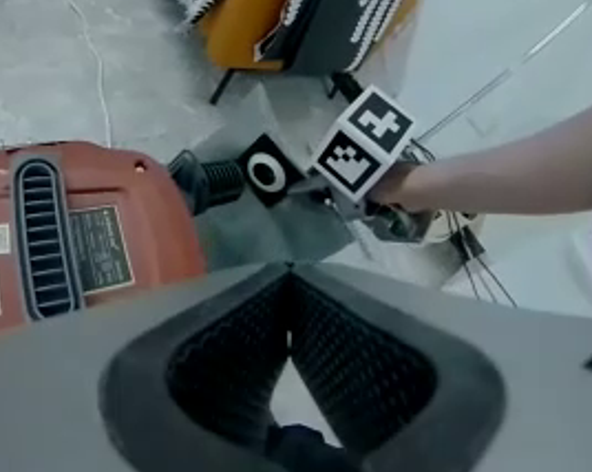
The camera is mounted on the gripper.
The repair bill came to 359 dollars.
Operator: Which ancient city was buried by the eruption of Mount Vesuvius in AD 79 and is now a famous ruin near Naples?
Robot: Pompeii
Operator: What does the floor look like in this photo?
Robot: It is a pale grey floor with a mottled look.
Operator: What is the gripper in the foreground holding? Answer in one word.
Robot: Nothing
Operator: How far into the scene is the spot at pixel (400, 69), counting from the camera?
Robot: It's roughly 1.116 meters from the lens.
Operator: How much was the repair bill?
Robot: 359 dollars
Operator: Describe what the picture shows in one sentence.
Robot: Seen from above a gripper's dark jaws, a red machine with a black handle sits on the left while a person's arm reaches in from the right near a cube with black and white markers.
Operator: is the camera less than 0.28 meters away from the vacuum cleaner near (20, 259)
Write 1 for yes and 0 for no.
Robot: 1
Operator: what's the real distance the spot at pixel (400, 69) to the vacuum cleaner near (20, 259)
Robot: Roughly 1.268 meters in a straight line.
